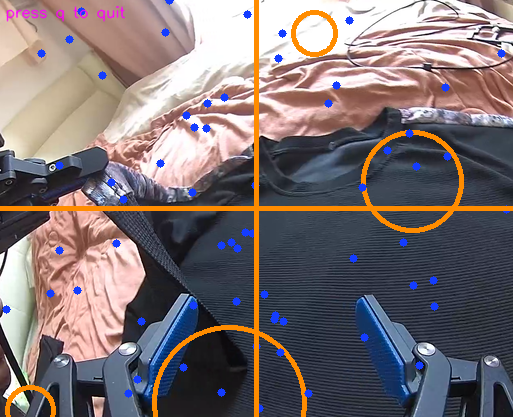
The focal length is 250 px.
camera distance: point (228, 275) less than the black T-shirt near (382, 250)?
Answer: No.
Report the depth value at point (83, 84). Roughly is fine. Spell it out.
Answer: One hundred eighteen centimetres.
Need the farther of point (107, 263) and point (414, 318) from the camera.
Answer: Point (107, 263).
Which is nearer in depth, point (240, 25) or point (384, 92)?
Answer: Point (384, 92).
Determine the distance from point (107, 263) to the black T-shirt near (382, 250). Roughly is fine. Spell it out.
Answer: Fifty-four centimetres.
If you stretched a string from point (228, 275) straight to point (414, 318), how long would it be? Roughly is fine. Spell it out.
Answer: Eighteen centimetres.
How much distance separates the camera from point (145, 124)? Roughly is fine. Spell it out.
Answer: Eighty-one centimetres.
